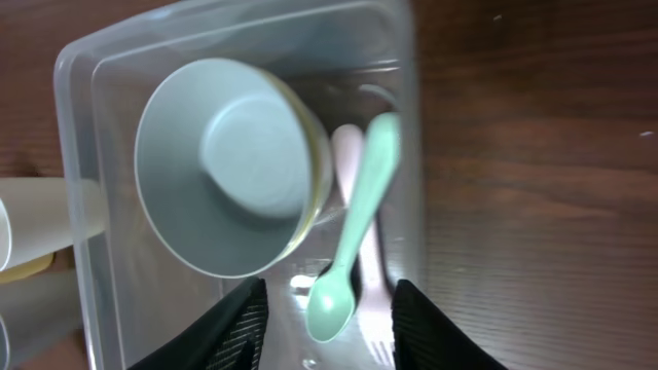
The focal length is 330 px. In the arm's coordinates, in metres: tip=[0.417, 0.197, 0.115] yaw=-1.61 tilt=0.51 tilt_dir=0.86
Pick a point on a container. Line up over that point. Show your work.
Container: pixel (334, 45)
Where the gripper would land: (406, 218)
Error right in the image ≈ -0.047 m
Error up in the image ≈ 0.107 m
Image right, in the arm's axes = (cos(yaw), sin(yaw)) = (cos(-1.61), sin(-1.61)) = (-0.039, -0.999)
Image up, in the arm's axes = (-sin(yaw), cos(yaw)) = (0.999, -0.039)
Move = error right × image right + error up × image up = -0.047 × (-0.039, -0.999) + 0.107 × (0.999, -0.039) = (0.109, 0.043) m
Target = tip + move = (0.417, 0.197) + (0.109, 0.043) = (0.526, 0.240) m
Length of the move = √(0.109² + 0.043²) = 0.117 m
Lined up before the move (within 0.02 m)? 0.117 ≥ 0.02, so no
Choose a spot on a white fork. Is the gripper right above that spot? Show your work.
White fork: pixel (373, 311)
Where the gripper would land: (406, 218)
Error right in the image ≈ -0.019 m
Error up in the image ≈ -0.065 m
Image right, in the arm's axes = (cos(yaw), sin(yaw)) = (cos(-1.61), sin(-1.61)) = (-0.039, -0.999)
Image up, in the arm's axes = (-sin(yaw), cos(yaw)) = (0.999, -0.039)
Move = error right × image right + error up × image up = -0.019 × (-0.039, -0.999) + (-0.065) × (0.999, -0.039) = (-0.064, 0.022) m
Target = tip + move = (0.417, 0.197) + (-0.064, 0.022) = (0.353, 0.219) m
Length of the move = √((-0.064)² + 0.022²) = 0.068 m
Lined up (within 0.02 m)? 0.068 ≥ 0.02, so no
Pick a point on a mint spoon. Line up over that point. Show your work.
Mint spoon: pixel (332, 301)
Where the gripper would land: (406, 218)
Error right in the image ≈ -0.045 m
Error up in the image ≈ -0.059 m
Image right, in the arm's axes = (cos(yaw), sin(yaw)) = (cos(-1.61), sin(-1.61)) = (-0.039, -0.999)
Image up, in the arm's axes = (-sin(yaw), cos(yaw)) = (0.999, -0.039)
Move = error right × image right + error up × image up = -0.045 × (-0.039, -0.999) + (-0.059) × (0.999, -0.039) = (-0.057, 0.047) m
Target = tip + move = (0.417, 0.197) + (-0.057, 0.047) = (0.360, 0.244) m
Length of the move = √((-0.057)² + 0.047²) = 0.074 m
Lined up before the move (within 0.02 m)? 0.074 ≥ 0.02, so no
